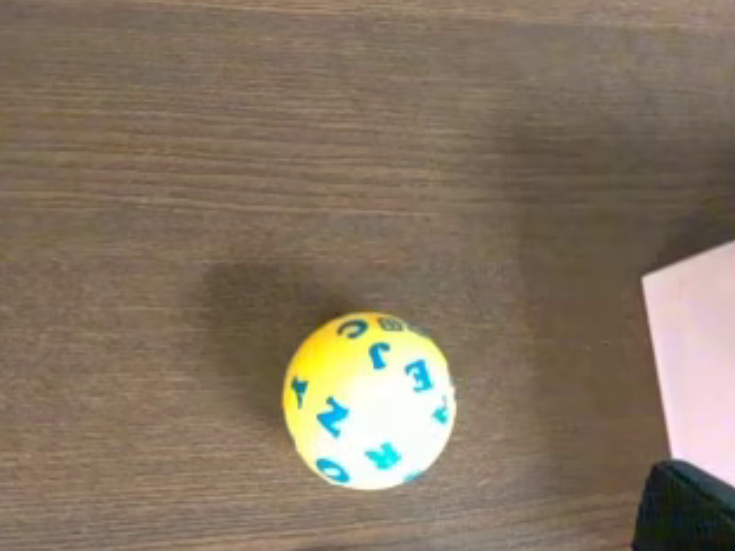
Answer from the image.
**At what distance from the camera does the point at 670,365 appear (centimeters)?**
37.0

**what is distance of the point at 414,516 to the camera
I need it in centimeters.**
33.4

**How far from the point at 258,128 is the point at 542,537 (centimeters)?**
22.2

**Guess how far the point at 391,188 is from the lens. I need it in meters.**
0.367

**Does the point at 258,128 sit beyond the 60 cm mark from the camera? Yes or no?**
no

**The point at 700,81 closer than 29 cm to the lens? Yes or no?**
no

